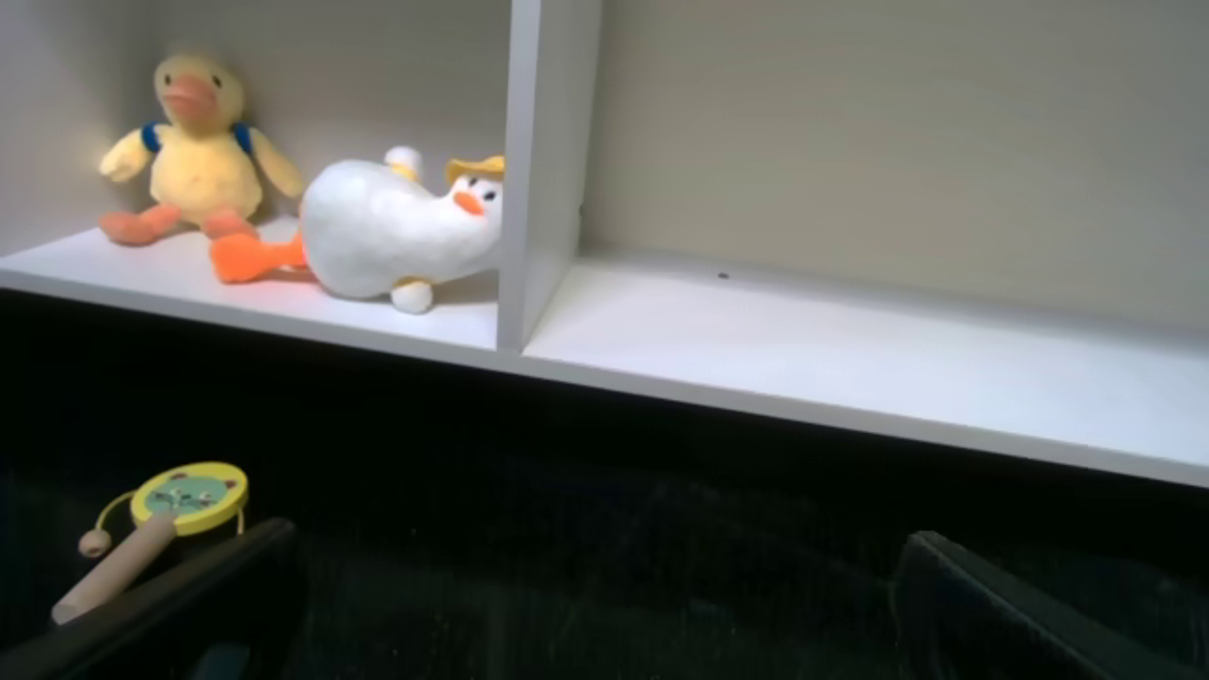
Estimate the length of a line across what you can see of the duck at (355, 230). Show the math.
True span ≈ 7.5 cm
Edges: (349, 297), (363, 162)
Apparent span = √((363 - 349)² + (297 - 162)²) = 136 px
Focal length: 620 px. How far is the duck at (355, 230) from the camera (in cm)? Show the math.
Depth = focal length · true span / apparent span = 620 · 7.5 / 136 = 34.2 cm
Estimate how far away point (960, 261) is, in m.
0.436
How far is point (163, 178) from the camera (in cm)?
39.9
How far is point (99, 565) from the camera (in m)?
0.264
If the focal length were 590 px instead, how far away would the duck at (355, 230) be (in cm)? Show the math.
Depth = focal length · true span / apparent span = 590 · 7.5 / 136 = 32.5 cm
